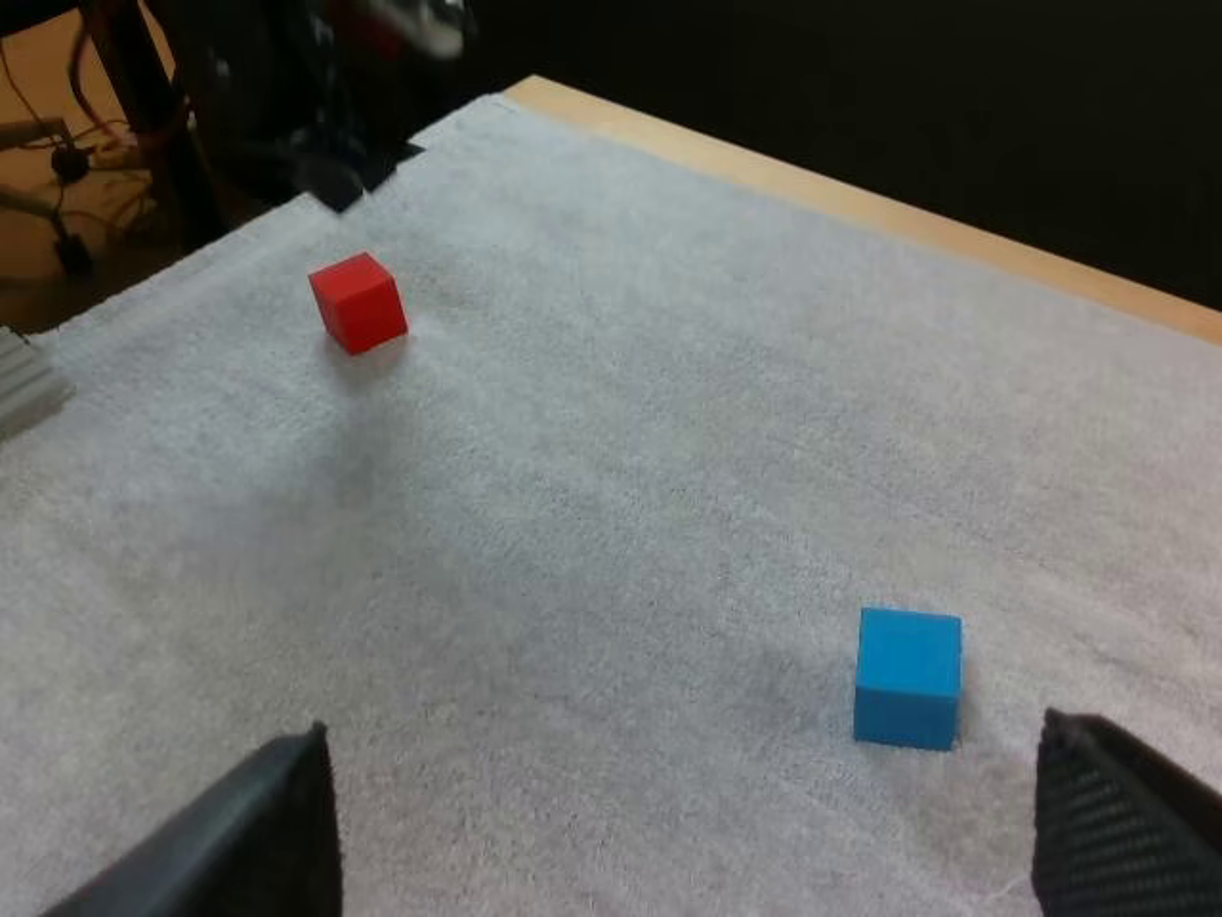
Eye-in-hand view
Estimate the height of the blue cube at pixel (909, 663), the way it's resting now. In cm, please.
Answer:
3.7
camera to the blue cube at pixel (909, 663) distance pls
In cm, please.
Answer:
46.4
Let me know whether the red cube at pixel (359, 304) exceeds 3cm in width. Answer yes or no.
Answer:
yes
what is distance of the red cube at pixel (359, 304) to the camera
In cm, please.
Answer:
67.9
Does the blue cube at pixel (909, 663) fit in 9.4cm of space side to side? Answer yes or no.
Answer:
yes
